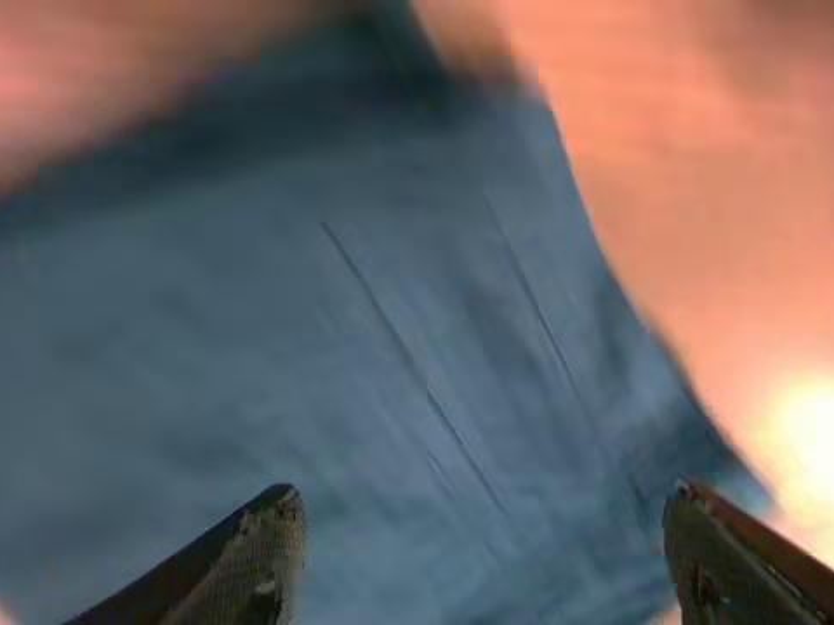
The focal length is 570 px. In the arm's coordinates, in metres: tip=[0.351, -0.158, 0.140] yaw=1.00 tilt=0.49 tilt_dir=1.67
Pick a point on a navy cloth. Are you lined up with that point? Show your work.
Navy cloth: at (275, 330)
Going straight down, the gripper lands at: (344, 341)
Offset right in the image ≈ -0.026 m
Offset up in the image ≈ 0.006 m
Image right, in the arm's axes = (cos(yaw), sin(yaw)) = (cos(1.00), sin(1.00)) = (0.540, 0.841)
Image up, in the arm's axes = (-sin(yaw), cos(yaw)) = (-0.841, 0.540)
Move = offset right × image right + offset up × image up = -0.026 × (0.540, 0.841) + 0.006 × (-0.841, 0.540) = (-0.019, -0.019) m
New position = tip + move = (0.351, -0.158) + (-0.019, -0.019) = (0.332, -0.177) m
Length of the move = √((-0.019)² + (-0.019)²) = 0.027 m
Lined up (within 0.02 m)? 0.027 ≥ 0.02, so no
